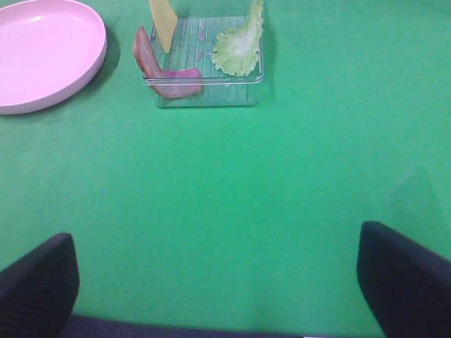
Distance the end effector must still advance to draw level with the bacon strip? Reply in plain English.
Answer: About 31.3 centimetres.
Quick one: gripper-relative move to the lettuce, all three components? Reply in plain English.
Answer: I'd say 4.2 centimetres to the right, 3.1 centimetres up and 40.8 centimetres forward.
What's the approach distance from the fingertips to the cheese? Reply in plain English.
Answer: Still 42.3 centimetres.
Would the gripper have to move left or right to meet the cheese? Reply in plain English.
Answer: That's left.
